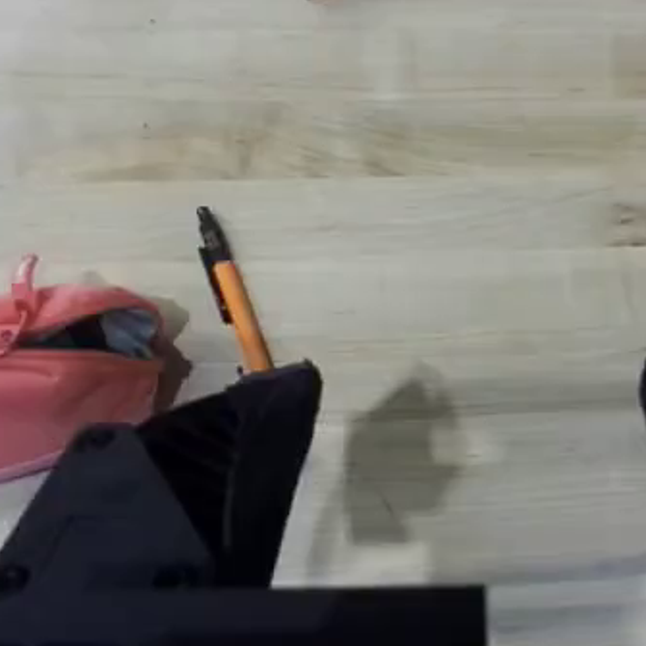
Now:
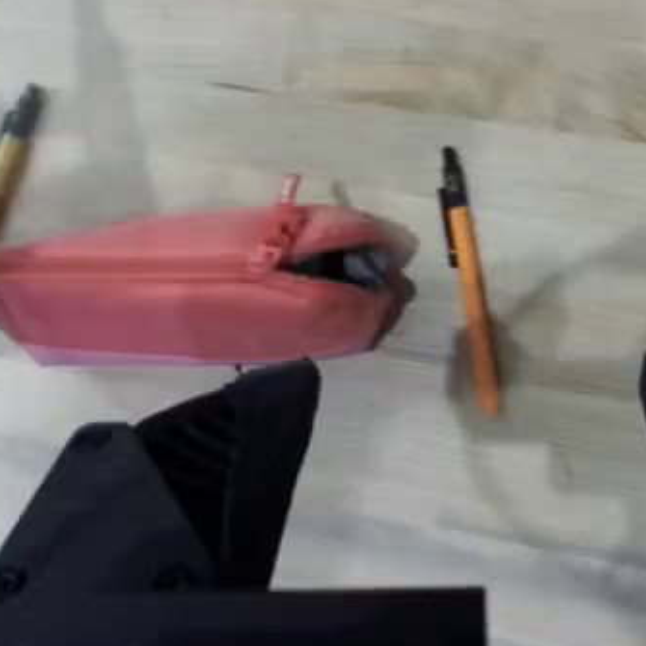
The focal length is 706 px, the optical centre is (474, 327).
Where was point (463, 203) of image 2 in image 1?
[227, 258]
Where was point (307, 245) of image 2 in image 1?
[52, 317]
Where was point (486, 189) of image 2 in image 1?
[249, 242]
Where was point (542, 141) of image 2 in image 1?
[296, 189]
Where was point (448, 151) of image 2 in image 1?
[202, 211]
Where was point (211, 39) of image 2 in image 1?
out of view
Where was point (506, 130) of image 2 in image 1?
[258, 184]
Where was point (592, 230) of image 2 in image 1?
[361, 261]
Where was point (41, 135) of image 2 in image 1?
out of view
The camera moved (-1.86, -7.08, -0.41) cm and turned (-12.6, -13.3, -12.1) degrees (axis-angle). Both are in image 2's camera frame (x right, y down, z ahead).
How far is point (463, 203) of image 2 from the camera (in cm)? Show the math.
In image 1: (227, 258)
Lens distortion: small
With the camera's turn undone = (227, 258) rotated by (12.6, 13.3, 12.1) degrees = (427, 69)
Parallax in y = 69 - 203 = -134 px
Pixels from centre = 69 - 327 = -258 px
Depth = (focal length · move down - pixels from centre · move ahead) / parallax = (706 · (-7.08) - (-258) · (-0.41)) / (-134) = (-4998.48 - 105.78) / (-134) = -5104.26 / (-134) = 38.1 cm
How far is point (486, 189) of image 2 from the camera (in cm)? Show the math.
In image 1: (249, 242)
Lens distortion: small
With the camera's turn undone = (249, 242) rotated by (12.6, 13.3, 12.1) degrees = (451, 56)
Parallax in y = 56 - 189 = -133 px
Pixels from centre = 56 - 327 = -271 px
Depth = (focal length · move down - pixels from centre · move ahead) / parallax = (706 · (-7.08) - (-271) · (-0.41)) / (-133) = (-4998.48 - 111.11) / (-133) = -5109.59 / (-133) = 38.4 cm
